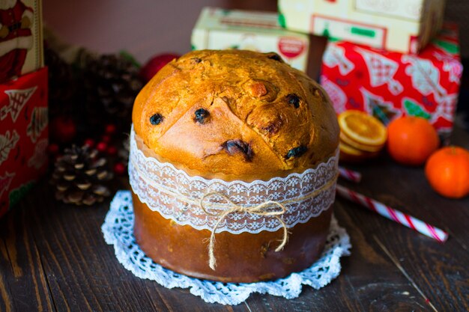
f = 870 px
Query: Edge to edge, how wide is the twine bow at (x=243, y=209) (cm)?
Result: Close to 6.0 cm.
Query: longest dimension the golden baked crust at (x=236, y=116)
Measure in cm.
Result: About 16.6 cm, I think.
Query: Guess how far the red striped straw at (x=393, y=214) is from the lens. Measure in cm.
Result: I'd estimate 84.5 cm.
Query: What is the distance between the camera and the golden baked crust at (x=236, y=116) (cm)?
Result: 69.7 cm from the camera.
